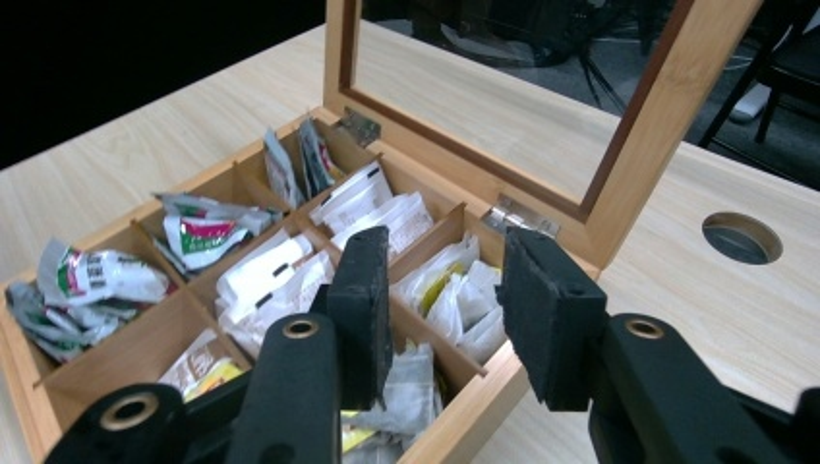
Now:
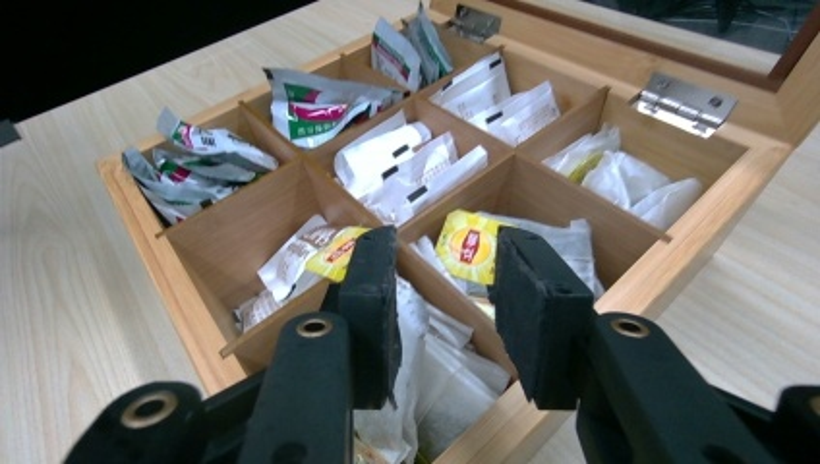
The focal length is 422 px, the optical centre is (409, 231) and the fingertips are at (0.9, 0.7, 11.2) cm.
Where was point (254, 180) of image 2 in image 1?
[136, 316]
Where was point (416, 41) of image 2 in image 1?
[300, 153]
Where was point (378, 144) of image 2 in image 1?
[259, 264]
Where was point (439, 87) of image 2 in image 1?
[318, 203]
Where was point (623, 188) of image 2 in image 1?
[458, 317]
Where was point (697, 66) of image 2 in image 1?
[529, 193]
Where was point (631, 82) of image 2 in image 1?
[484, 198]
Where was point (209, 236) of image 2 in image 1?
[93, 372]
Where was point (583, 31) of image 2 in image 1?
[445, 149]
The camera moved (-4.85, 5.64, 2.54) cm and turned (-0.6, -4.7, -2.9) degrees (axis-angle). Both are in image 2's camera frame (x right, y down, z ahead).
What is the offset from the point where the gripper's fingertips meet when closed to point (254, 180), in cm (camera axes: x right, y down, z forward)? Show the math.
Match in image 1: (136, 316)
Lens distortion: small
Corrected for the turn = (136, 316) rotated by (0.6, 4.7, 2.9) degrees = (180, 295)
Parallax in y = 295 - 180 = 115 px
Pixels from centre = 295 - 231 = 64 px
Depth = (focal length · move down - pixels from centre · move ahead) / parallax = (422 · 5.64 - 64 · 2.54) / 115 = (2380.08 - 162.56) / 115 = 2217.52 / 115 = 19.3 cm
Right of the camera = (x - centre x) · depth / focal length = (254 - 409) · 19.3 / 422 = -7.1 cm
Down from the camera = (y - centre y) · depth / focal length = (180 - 231) · 19.3 / 422 = -2.3 cm
Offset = (right, down, depth) - fingertips = (-7.1, -2.3, 19.3) - (0.9, 0.7, 11.2) = (-8.0, -3.0, 8.1) cm
If I closed now, would that point be between the fingertips? no
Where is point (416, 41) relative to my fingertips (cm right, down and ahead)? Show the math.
Match in image 1: (300, 153)
Lens distortion: small
Corrected for the turn = (300, 153) rotated by (0.6, 4.7, 2.9) degrees = (340, 145)
Parallax in y = 145 - 41 = 104 px
Pixels from centre = 145 - 231 = -86 px
Depth = (focal length · move down - pixels from centre · move ahead) / parallax = (422 · 5.64 - (-86) · 2.54) / 104 = (2380.08 - (-218.44)) / 104 = 2598.52 / 104 = 25.0 cm
Right of the camera = (x - centre x) · depth / focal length = (416 - 409) · 25.0 / 422 = 0.4 cm
Down from the camera = (y - centre y) · depth / focal length = (41 - 231) · 25.0 / 422 = -11.3 cm
Offset = (right, down, depth) - fingertips = (0.4, -11.3, 25.0) - (0.9, 0.7, 11.2) = (-0.5, -12.0, 13.8) cm
If I closed now, would that point be between the fingertips? no
